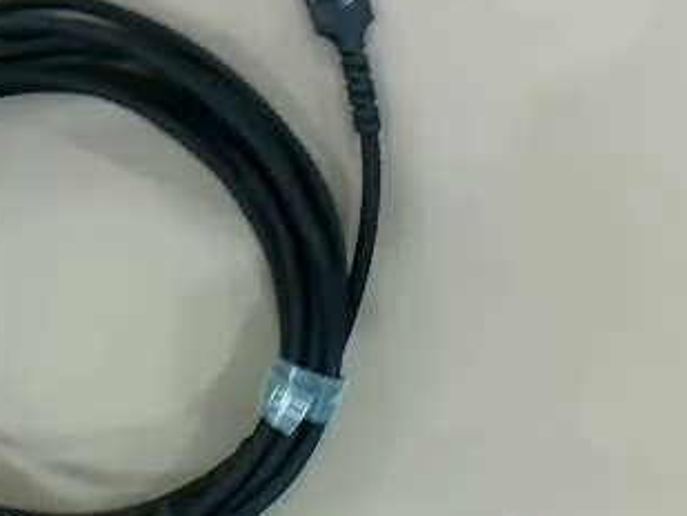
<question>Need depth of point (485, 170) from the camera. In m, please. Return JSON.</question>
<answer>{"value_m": 0.193}</answer>
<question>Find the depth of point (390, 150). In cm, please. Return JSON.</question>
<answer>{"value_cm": 19.0}</answer>
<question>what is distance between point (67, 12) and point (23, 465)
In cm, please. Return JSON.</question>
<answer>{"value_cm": 11.7}</answer>
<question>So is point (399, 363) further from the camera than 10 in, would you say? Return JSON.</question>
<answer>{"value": false}</answer>
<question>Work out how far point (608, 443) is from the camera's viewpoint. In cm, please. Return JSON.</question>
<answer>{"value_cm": 20.9}</answer>
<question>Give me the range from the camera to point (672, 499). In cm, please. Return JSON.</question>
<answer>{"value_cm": 21.4}</answer>
